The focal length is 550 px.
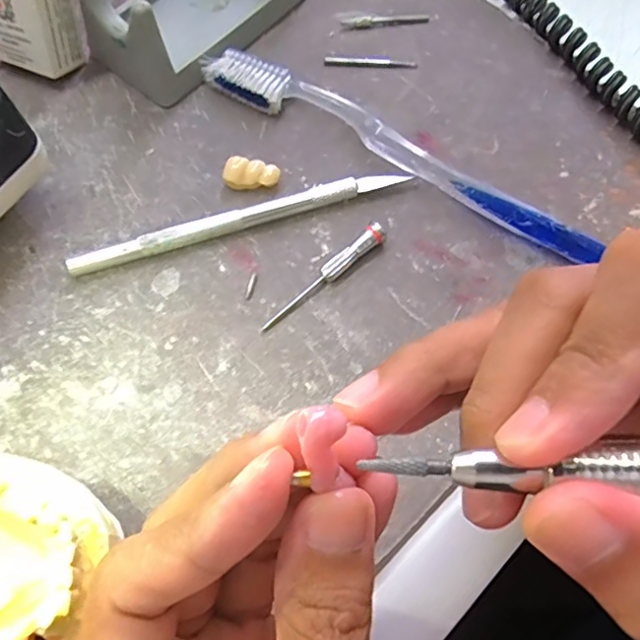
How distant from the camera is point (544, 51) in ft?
0.858

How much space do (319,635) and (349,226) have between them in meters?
0.153

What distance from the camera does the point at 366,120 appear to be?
0.232 meters

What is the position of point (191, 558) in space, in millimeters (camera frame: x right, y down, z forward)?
(-24, 45, 104)

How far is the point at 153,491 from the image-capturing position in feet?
0.595

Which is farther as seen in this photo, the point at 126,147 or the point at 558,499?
the point at 126,147

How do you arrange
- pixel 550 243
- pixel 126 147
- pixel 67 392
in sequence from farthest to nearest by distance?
pixel 126 147, pixel 550 243, pixel 67 392

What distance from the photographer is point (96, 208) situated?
0.225m

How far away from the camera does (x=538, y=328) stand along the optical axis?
11.4cm

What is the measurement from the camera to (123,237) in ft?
0.722

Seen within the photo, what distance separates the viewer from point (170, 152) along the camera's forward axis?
0.776ft

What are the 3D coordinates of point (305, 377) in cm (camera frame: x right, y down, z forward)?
(-0.5, 2.1, 19.8)

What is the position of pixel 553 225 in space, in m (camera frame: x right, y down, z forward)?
(0.090, -0.036, 0.213)

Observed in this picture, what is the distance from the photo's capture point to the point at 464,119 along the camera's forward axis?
24.6cm

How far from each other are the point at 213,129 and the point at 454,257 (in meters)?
0.118

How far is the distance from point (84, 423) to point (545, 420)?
0.153 m

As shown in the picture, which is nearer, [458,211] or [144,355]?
[144,355]

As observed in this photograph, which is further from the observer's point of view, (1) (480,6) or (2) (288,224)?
(1) (480,6)

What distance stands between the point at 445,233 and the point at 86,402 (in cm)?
14.9

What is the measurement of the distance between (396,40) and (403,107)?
4.2 centimetres

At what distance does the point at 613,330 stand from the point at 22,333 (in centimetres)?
19.3

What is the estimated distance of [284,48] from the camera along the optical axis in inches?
10.28

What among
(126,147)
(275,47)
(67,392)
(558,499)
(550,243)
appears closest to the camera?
(558,499)
